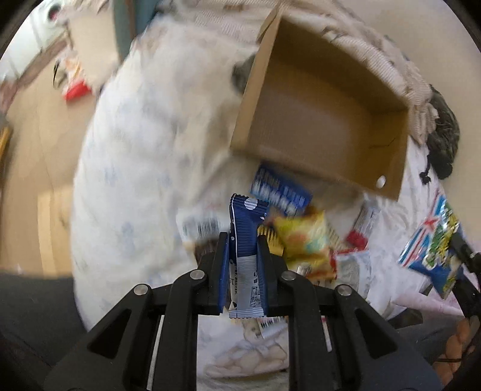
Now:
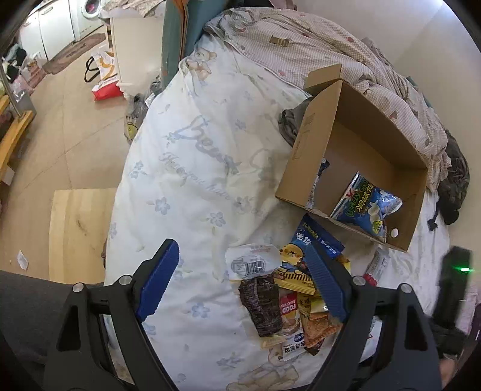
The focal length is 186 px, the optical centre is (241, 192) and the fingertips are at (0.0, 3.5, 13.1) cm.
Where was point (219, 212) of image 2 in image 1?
[166, 172]
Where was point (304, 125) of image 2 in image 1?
[251, 72]
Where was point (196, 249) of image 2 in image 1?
[144, 214]
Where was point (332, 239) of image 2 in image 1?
[298, 190]
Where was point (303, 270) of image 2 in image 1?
[266, 225]
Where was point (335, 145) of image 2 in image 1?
[292, 90]
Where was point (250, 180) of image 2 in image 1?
[197, 134]
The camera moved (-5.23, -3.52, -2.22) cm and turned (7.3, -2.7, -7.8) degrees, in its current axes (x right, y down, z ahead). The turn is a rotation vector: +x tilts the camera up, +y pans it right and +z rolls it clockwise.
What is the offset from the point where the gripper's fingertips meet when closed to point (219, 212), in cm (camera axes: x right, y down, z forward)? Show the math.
Same point in image 1: (166, 172)
Lens distortion: too large to triangulate
Depth by eye ≈ 24.5 cm
Right of the camera = (x − centre x) × depth ÷ focal length = (219 − 241) × 24.5 ÷ 186 = -2.9 cm
Down from the camera = (y − centre y) × depth ÷ focal length = (212 − 192) × 24.5 ÷ 186 = 2.6 cm
From the fingertips = (right, down, depth) − fingertips = (-2.9, 2.6, 24.5) − (0.0, 3.5, 13.1) = (-2.9, -0.9, 11.4) cm
Between the fingers? no
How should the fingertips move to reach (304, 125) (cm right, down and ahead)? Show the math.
Same point in image 1: (251, 72)
Lens distortion: too large to triangulate
Depth by eye ≈ 26.6 cm
Right of the camera ≈ 9.9 cm
Down from the camera ≈ -10.5 cm
From the fingertips = (right, down, depth) − fingertips = (9.9, -10.5, 26.6) − (0.0, 3.5, 13.1) = (9.9, -14.0, 13.5) cm
Between the fingers? no
